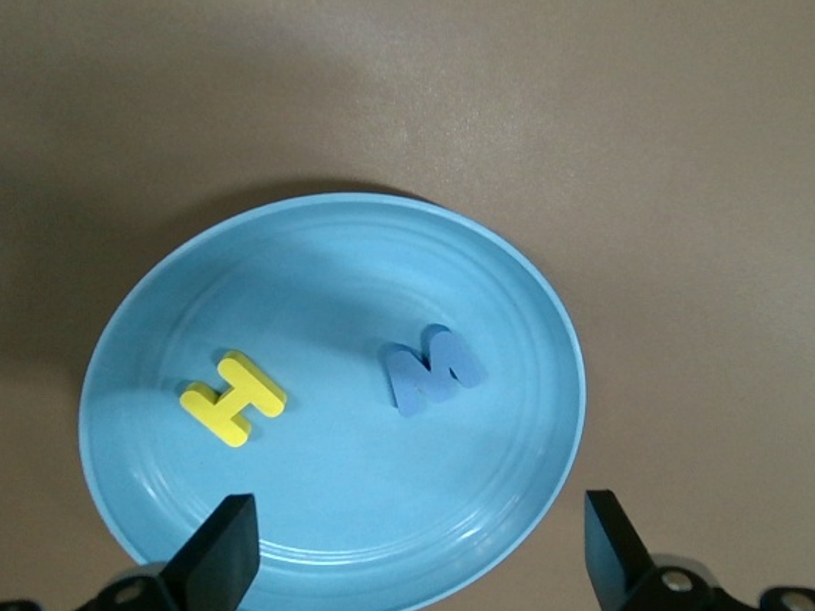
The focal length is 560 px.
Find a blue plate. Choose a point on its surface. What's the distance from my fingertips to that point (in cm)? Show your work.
Where the fingertips would meet: pixel (422, 499), depth ≈ 16.4 cm
Blue plate: pixel (390, 509), depth ≈ 25.9 cm
Forward = object depth − fingertip depth = 25.9 − 16.4 = 9.5 cm
Right of the fingertips ≈ -2.1 cm
Down from the fingertips ≈ 4.0 cm
Distance = √(forward² + right² + down²) = √(9.5² + (-2.1)² + 4.0²) = 10.5 cm
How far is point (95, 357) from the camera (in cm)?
18.9
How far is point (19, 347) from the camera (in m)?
0.20
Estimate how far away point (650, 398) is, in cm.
28.4
